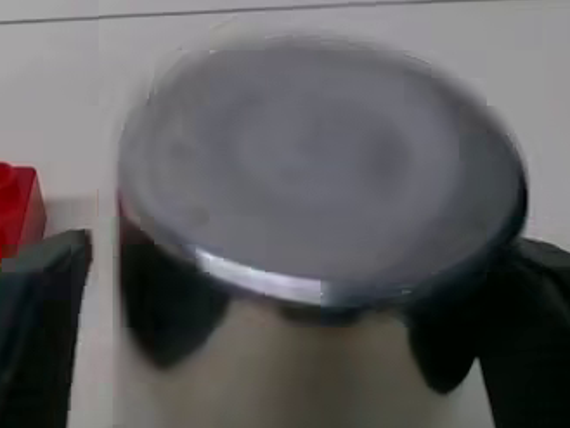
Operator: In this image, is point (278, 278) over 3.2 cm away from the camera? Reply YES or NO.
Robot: YES
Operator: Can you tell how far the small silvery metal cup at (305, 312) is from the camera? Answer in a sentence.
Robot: The estimated depth of the small silvery metal cup at (305, 312) from the camera is 7.3 cm.
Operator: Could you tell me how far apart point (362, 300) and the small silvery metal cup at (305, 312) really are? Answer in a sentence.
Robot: In the real scene, point (362, 300) and the small silvery metal cup at (305, 312) are separated by 0.6 cm, point to point.
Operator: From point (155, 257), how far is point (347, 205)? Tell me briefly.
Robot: The 3D distance between point (155, 257) and point (347, 205) comes to 2.3 cm.
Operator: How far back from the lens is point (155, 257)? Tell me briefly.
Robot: The distance between the lens and point (155, 257) is 7.8 cm.
